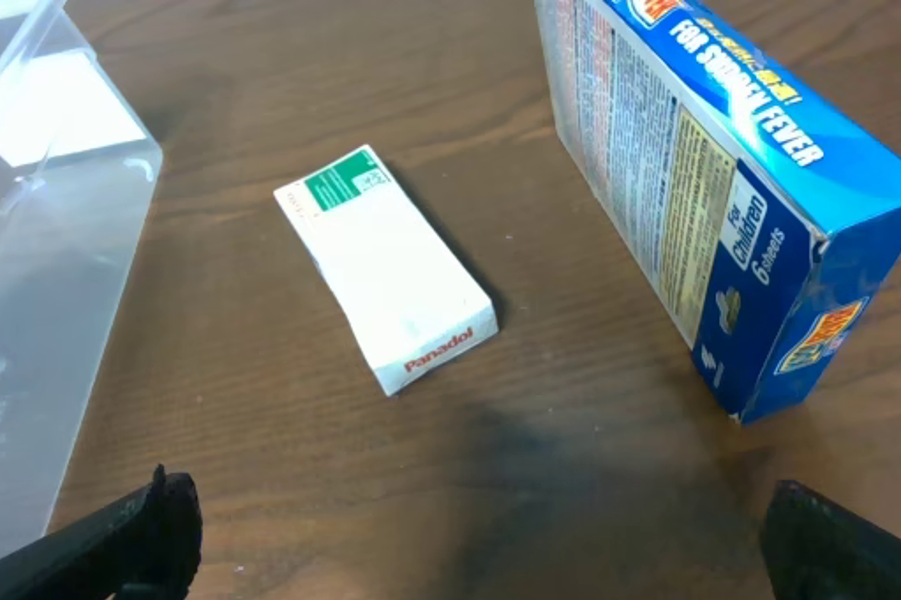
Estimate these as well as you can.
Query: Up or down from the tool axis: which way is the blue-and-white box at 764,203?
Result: Move the gripper up.
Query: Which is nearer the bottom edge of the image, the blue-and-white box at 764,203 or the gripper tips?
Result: The gripper tips are nearer the bottom of the image than the blue-and-white box at 764,203.
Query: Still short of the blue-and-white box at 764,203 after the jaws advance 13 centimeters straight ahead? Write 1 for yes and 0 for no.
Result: 0
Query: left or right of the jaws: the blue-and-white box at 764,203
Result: I'd say right.
